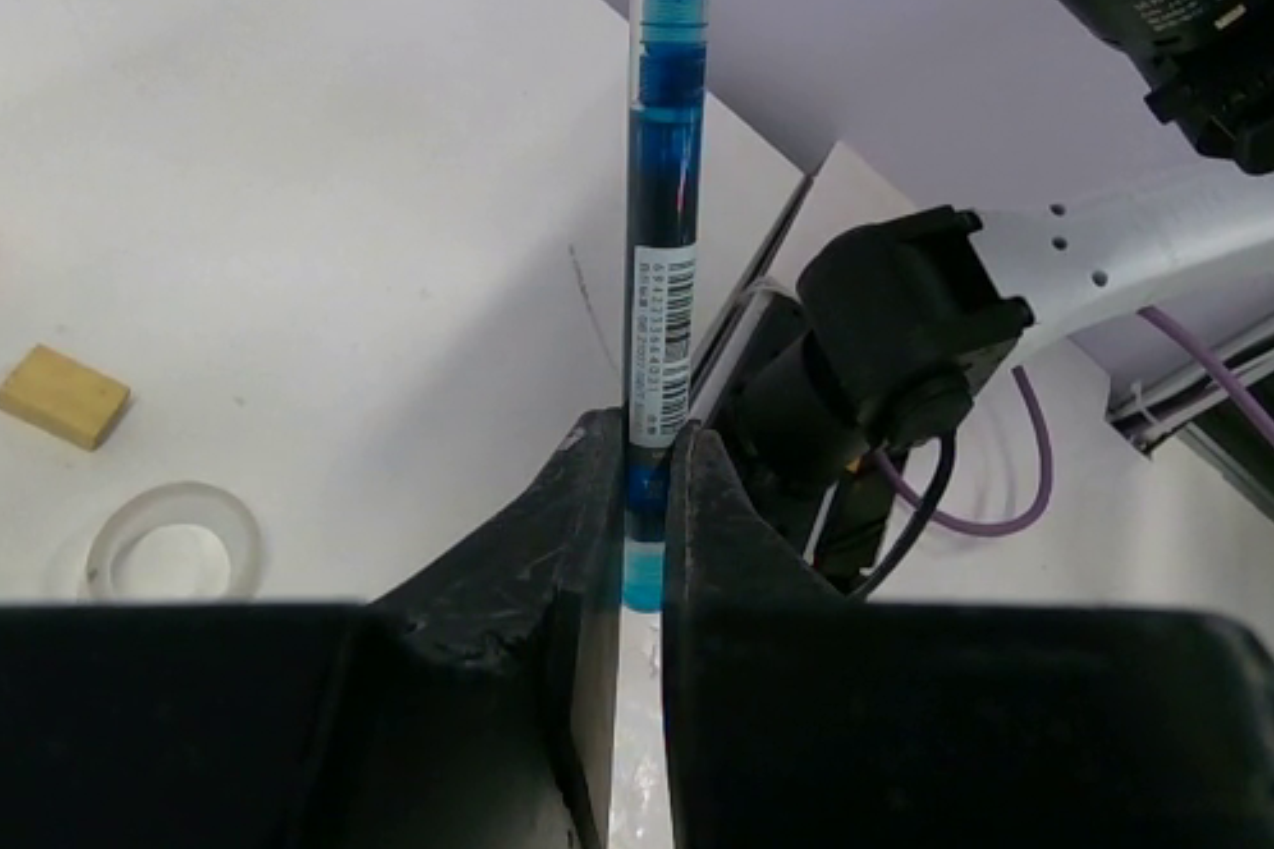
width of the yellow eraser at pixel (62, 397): 0.023 m
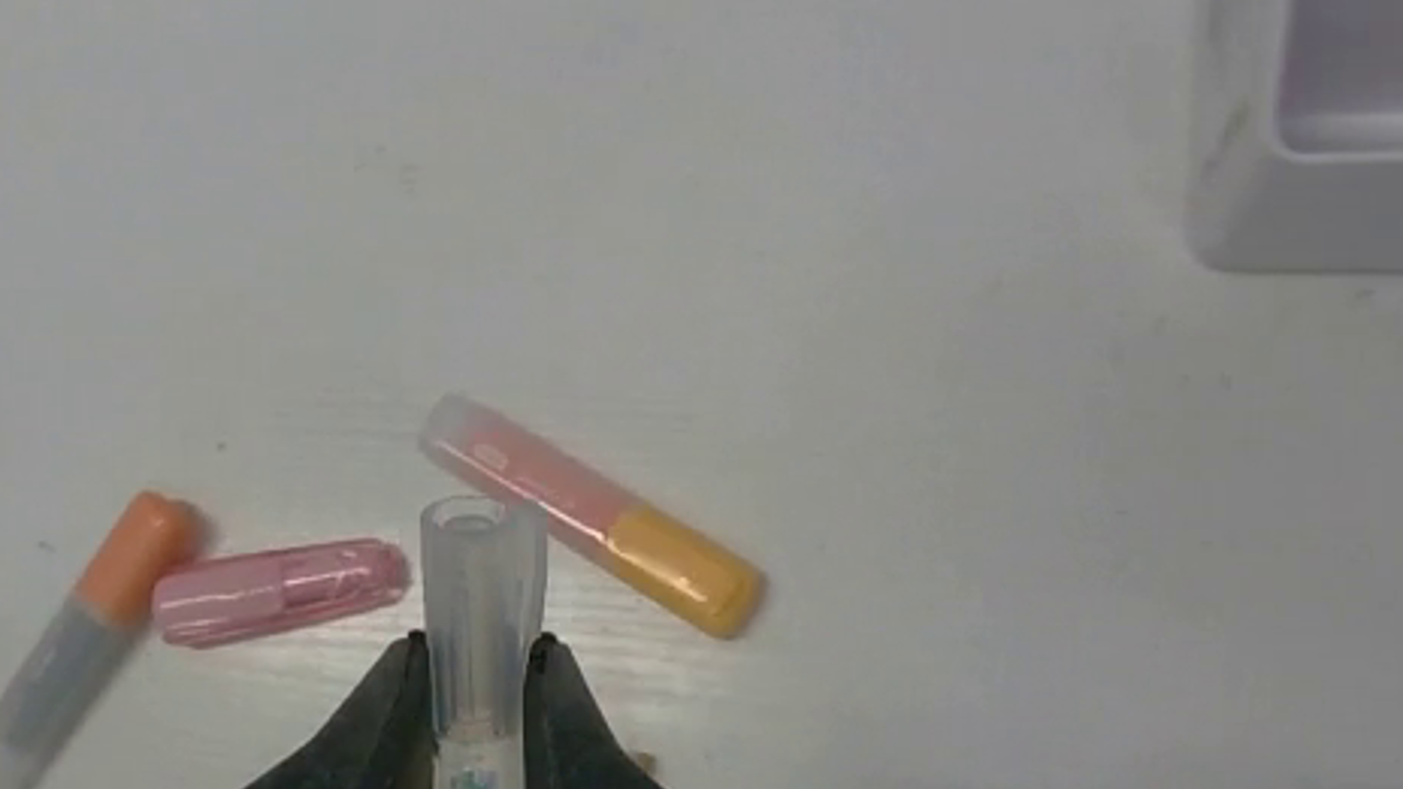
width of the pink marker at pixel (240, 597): 0.026 m
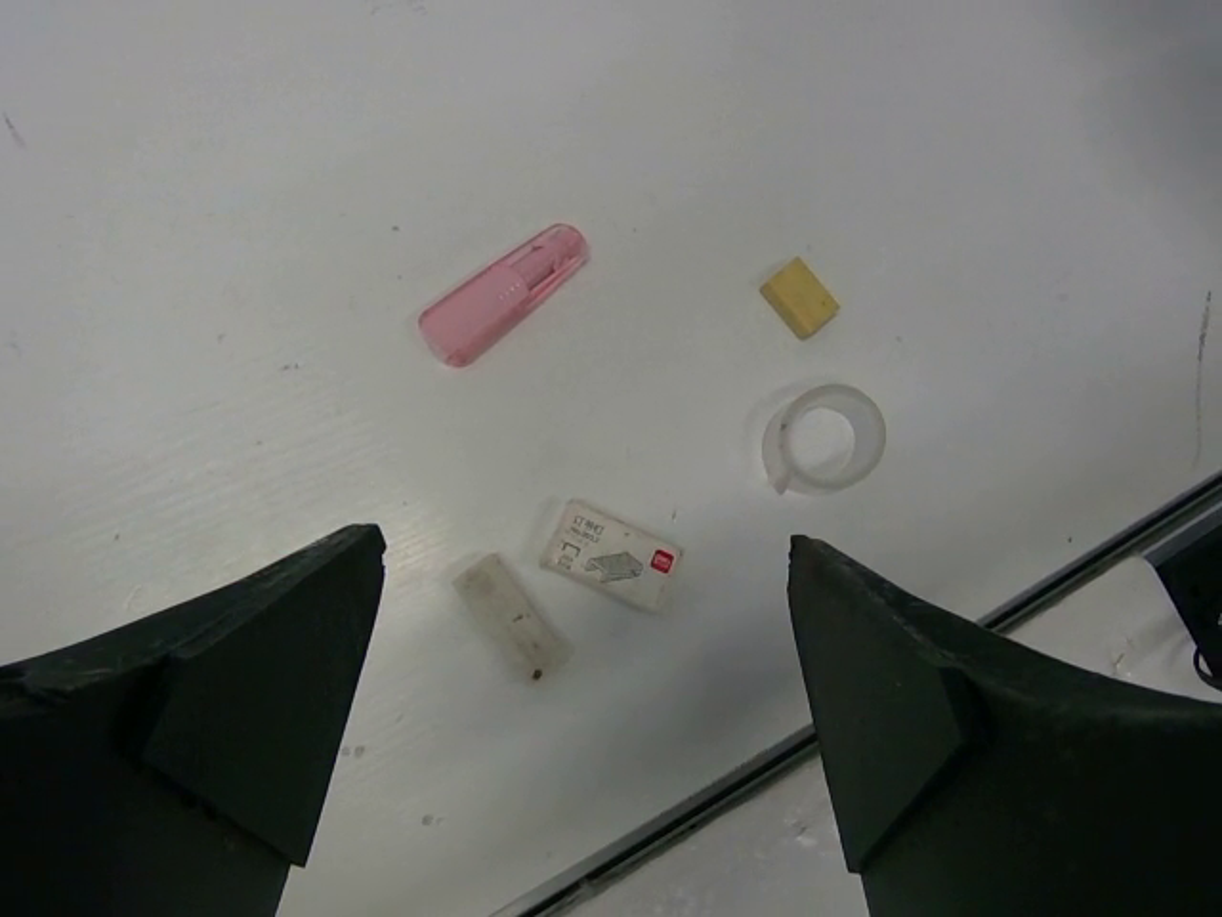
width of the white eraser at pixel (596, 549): 0.029 m
